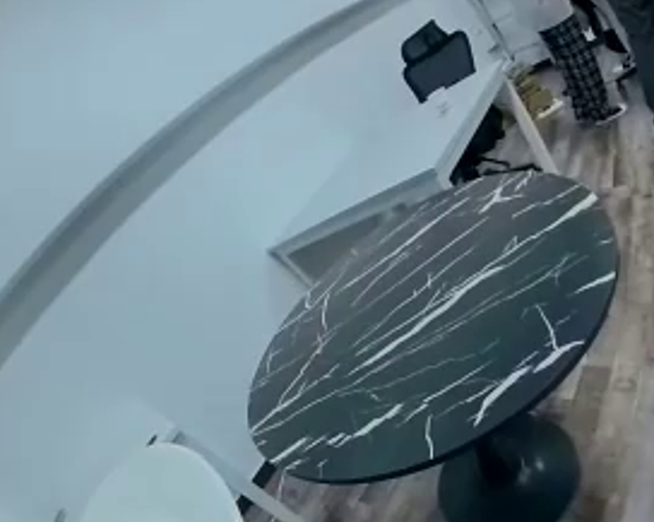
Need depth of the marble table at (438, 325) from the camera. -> 22.6 inches
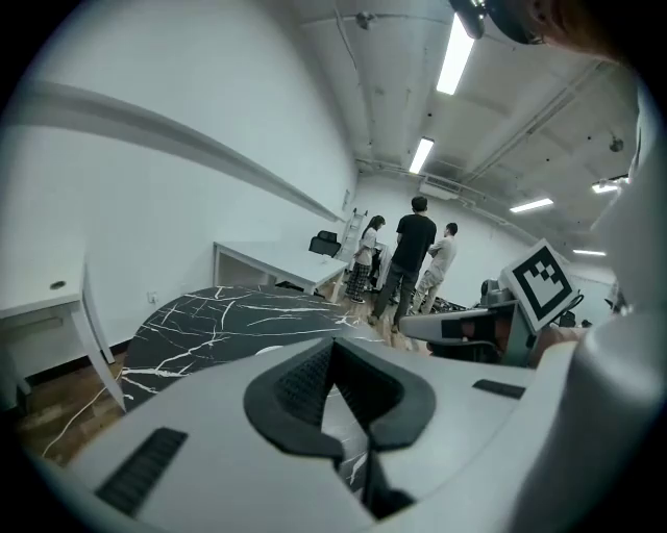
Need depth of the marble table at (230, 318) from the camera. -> 17.6 inches
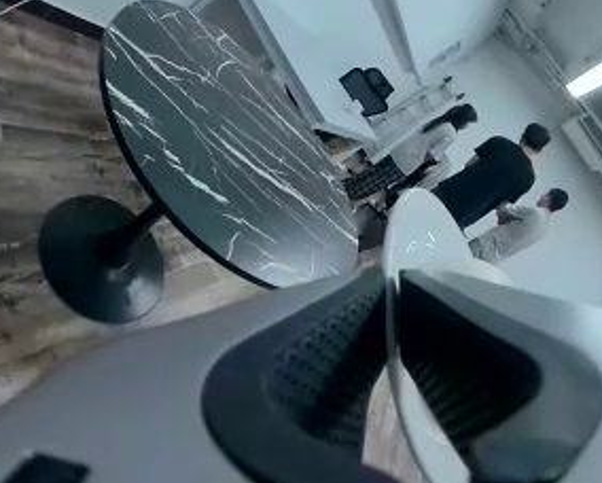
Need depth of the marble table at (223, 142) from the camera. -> 24.2 inches
